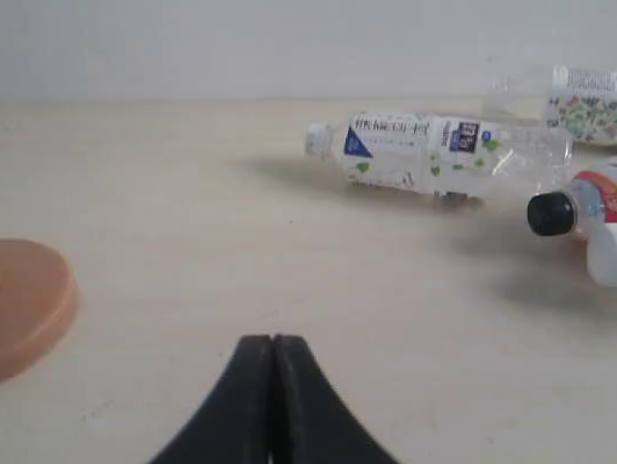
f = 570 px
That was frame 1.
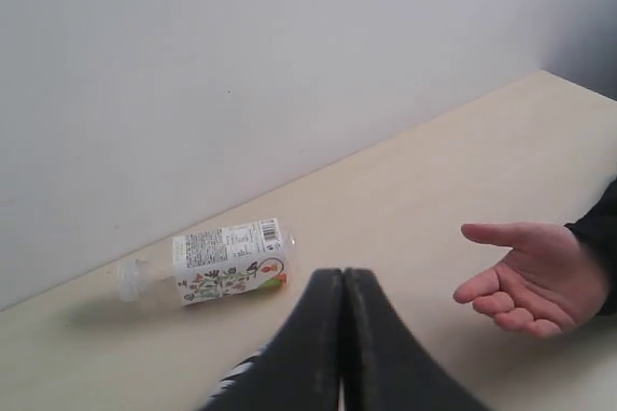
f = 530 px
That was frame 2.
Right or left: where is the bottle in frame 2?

Left

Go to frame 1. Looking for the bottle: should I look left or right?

Right

